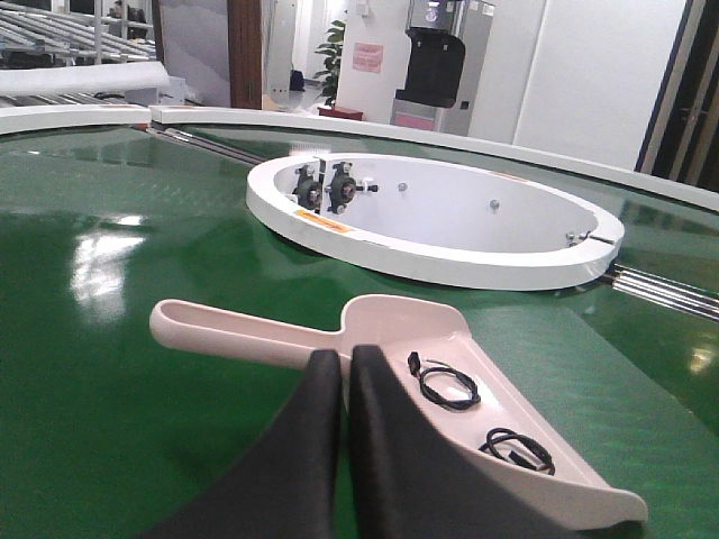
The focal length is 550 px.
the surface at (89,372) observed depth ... 40.1cm
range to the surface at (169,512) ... 29.8cm
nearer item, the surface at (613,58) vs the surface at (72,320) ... The surface at (72,320)
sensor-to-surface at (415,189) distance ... 119.0cm
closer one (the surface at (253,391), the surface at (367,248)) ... The surface at (253,391)
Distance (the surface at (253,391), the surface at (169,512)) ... 11.7cm
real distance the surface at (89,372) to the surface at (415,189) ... 88.2cm
